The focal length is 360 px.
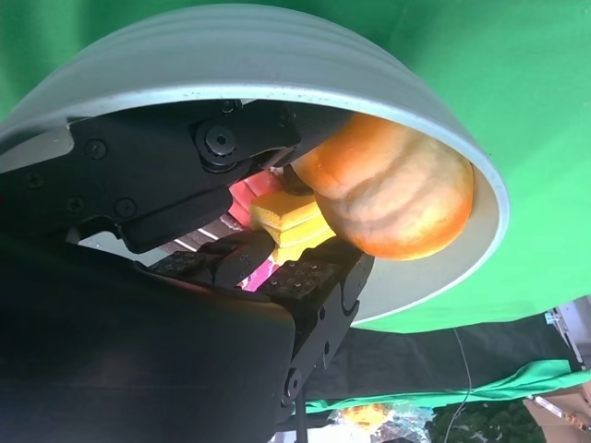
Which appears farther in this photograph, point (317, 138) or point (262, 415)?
point (317, 138)

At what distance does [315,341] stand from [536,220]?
31.6 centimetres

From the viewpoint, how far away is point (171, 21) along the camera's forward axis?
3.23 inches

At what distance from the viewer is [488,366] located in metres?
0.958

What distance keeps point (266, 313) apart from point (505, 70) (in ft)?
0.598

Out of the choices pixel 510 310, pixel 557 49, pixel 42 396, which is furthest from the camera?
pixel 510 310

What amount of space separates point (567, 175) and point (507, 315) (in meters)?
0.443

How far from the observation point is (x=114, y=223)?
0.072 metres

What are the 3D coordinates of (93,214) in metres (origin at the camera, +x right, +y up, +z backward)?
(-0.040, 0.001, -0.069)

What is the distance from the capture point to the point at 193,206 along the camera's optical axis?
8.0 cm

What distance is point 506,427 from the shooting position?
4.014m

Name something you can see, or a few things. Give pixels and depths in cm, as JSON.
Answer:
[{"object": "bowl", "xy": [277, 54], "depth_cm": 7.3}, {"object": "bread roll", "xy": [397, 189], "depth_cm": 12.1}]

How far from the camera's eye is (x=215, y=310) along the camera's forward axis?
2.52 inches

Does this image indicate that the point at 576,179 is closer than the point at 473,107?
No

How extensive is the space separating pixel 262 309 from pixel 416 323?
1.913ft

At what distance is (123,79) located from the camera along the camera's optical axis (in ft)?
0.220

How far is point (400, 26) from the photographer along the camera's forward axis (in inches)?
6.13

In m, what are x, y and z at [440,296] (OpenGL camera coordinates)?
(0.191, -0.104, -0.489)
